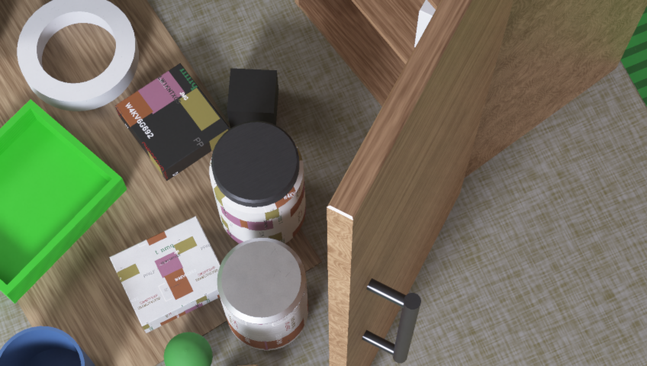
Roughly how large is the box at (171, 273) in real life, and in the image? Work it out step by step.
True size: about 8.5 cm
Edges: (127, 295), (214, 253)
Size in pixels = sqrt((214 - 127)^2 + (295 - 253)^2) = 97 px
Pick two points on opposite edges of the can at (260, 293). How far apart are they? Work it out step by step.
True size: about 7.0 cm
Edges: (221, 298), (306, 289)
Size in pixels = sqrt((306 - 221)^2 + (298 - 289)^2) = 85 px
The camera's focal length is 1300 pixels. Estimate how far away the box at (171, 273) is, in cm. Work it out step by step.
Depth = focal length * true size / size in pixels = 1300 * 8.5 / 97 = 113.9 cm
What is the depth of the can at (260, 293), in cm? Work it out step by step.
Depth = focal length * true size / size in pixels = 1300 * 7.0 / 85 = 107.1 cm
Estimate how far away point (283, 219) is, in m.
1.13
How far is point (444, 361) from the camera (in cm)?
116.8
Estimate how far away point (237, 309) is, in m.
1.07
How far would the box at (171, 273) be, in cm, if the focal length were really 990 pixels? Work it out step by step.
Depth = focal length * true size / size in pixels = 990 * 8.5 / 97 = 86.8 cm
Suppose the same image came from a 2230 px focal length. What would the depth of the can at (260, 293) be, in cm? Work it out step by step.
Depth = focal length * true size / size in pixels = 2230 * 7.0 / 85 = 183.6 cm
